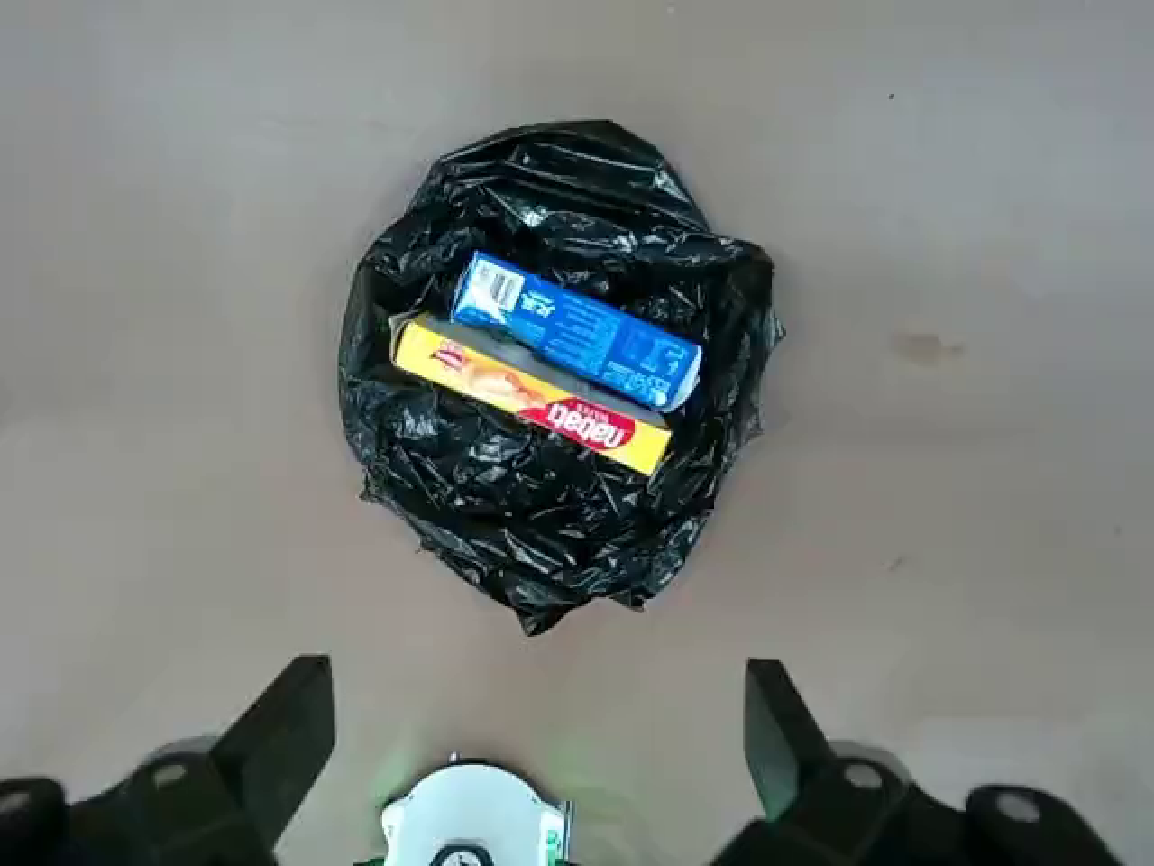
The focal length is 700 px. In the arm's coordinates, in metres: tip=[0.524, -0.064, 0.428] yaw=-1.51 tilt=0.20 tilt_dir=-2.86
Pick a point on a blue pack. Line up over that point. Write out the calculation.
Blue pack: at (574, 331)
Going straight down, the gripper lands at: (553, 350)
Gap right in the image ~ 0.015 m
Gap up in the image ~ 0.013 m
Image right, in the arm's axes = (cos(yaw), sin(yaw)) = (cos(-1.51), sin(-1.51)) = (0.061, -0.998)
Image up, in the arm's axes = (-sin(yaw), cos(yaw)) = (0.998, 0.061)
Move = gap right * image right + gap up * image up = 0.015 * (0.061, -0.998) + 0.013 * (0.998, 0.061) = (0.014, -0.014) m
Goal = tip + move = (0.524, -0.064) + (0.014, -0.014) = (0.538, -0.078) m
Length of the move = sqrt(0.014**2 + (-0.014)**2) = 0.01980 m
Lined up before moving (within 0.02 m)? 0.01980 < 0.02, so yes
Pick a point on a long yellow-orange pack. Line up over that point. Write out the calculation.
Long yellow-orange pack: at (532, 399)
Going straight down, the gripper lands at: (553, 350)
Gap right in the image ~ -0.014 m
Gap up in the image ~ -0.028 m
Image right, in the arm's axes = (cos(yaw), sin(yaw)) = (cos(-1.51), sin(-1.51)) = (0.061, -0.998)
Image up, in the arm's axes = (-sin(yaw), cos(yaw)) = (0.998, 0.061)
Move = gap right * image right + gap up * image up = -0.014 * (0.061, -0.998) + (-0.028) * (0.998, 0.061) = (-0.029, 0.012) m
Goal = tip + move = (0.524, -0.064) + (-0.029, 0.012) = (0.495, -0.052) m
Length of the move = sqrt((-0.029)**2 + 0.012**2) = 0.031 m
Lined up before moving (within 0.02 m)? 0.031 >= 0.02, so no
